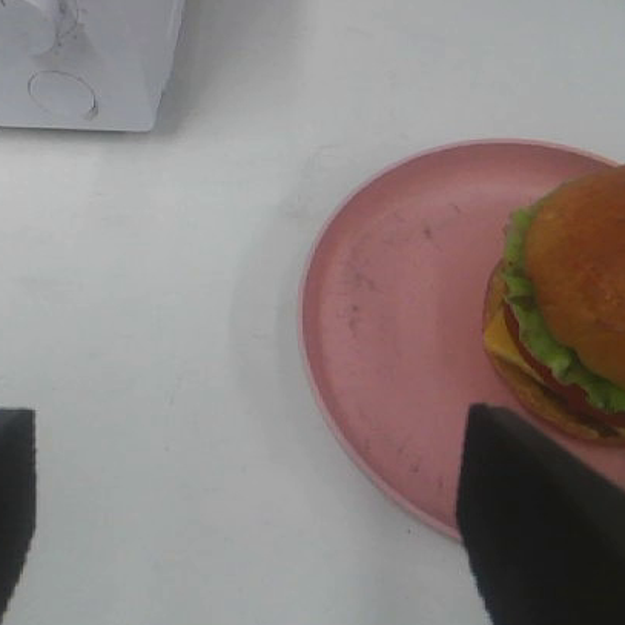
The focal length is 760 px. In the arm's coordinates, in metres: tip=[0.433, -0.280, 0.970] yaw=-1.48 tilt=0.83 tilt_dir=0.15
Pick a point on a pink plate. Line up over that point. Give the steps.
Pink plate: at (403, 309)
Spot straight below the gripper: (269, 577)
Gap right in the image ≈ 0.069 m
Gap up in the image ≈ 0.124 m
Image right, in the arm's axes = (cos(yaw), sin(yaw)) = (cos(-1.48), sin(-1.48)) = (0.091, -0.996)
Image up, in the arm's axes = (-sin(yaw), cos(yaw)) = (0.996, 0.091)
Move = gap right · image right + gap up · image up = 0.069 · (0.091, -0.996) + 0.124 · (0.996, 0.091) = (0.130, -0.057) m
Target = tip + move = (0.433, -0.280) + (0.130, -0.057) = (0.563, -0.337) m
Length of the move = √(0.130² + (-0.057)²) = 0.142 m
Lined up to begin with (within 0.02 m)? 0.142 ≥ 0.02, so no
